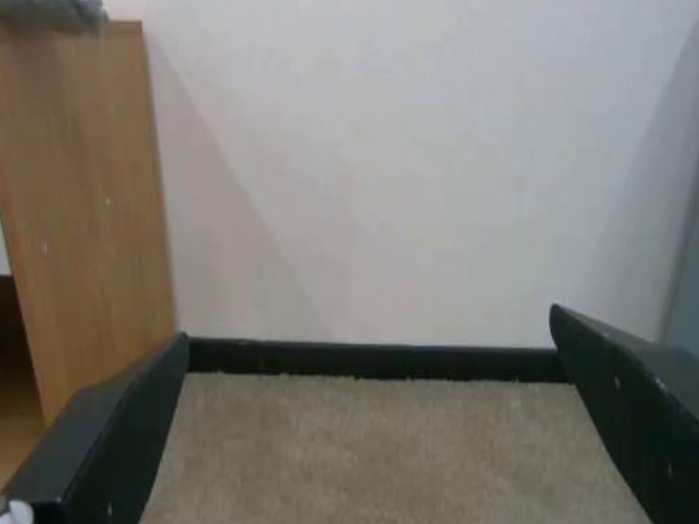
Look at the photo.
[INFO] dist the surface at (x=244, y=471) to the surface at (x=312, y=67) (cm): 46
[INFO] distance from the surface at (x=151, y=438) to the surface at (x=554, y=78) (cm): 72
[INFO] measured depth of the surface at (x=583, y=265) (cm): 77
[INFO] depth order the surface at (x=554, y=78) vs the surface at (x=151, y=438) - farther: surface at (x=554, y=78)
[INFO] camera depth of the surface at (x=244, y=471) (cm): 64
[INFO] distance from the surface at (x=20, y=146) to the surface at (x=612, y=144) (cm): 78
[INFO] the surface at (x=612, y=144) depth (from camera) (cm): 71
[INFO] the surface at (x=312, y=67) or the surface at (x=20, y=146) farther away: surface at (x=312, y=67)
